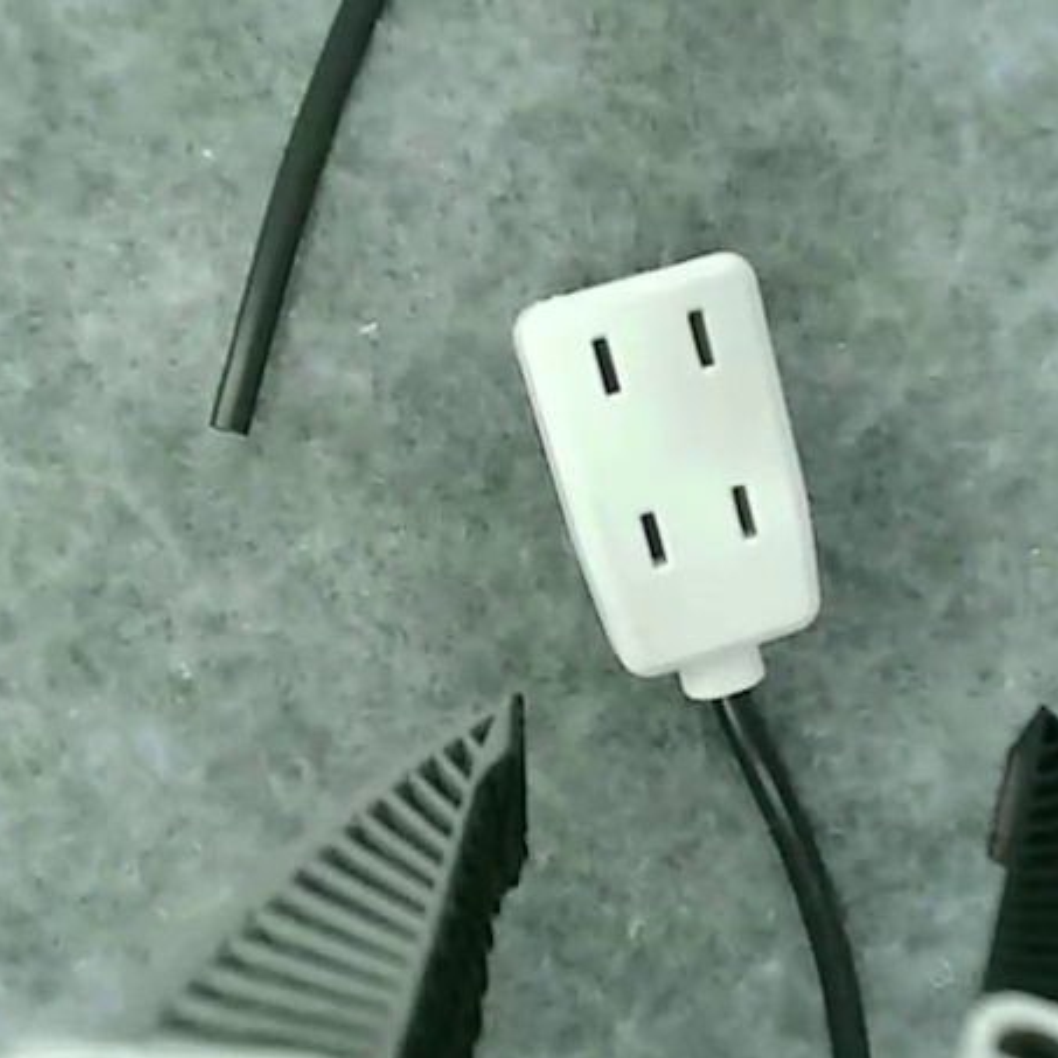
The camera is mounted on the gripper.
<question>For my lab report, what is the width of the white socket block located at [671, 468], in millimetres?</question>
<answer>30</answer>
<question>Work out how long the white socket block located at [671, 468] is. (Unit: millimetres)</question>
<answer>57</answer>
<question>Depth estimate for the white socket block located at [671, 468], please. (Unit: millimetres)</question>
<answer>129</answer>
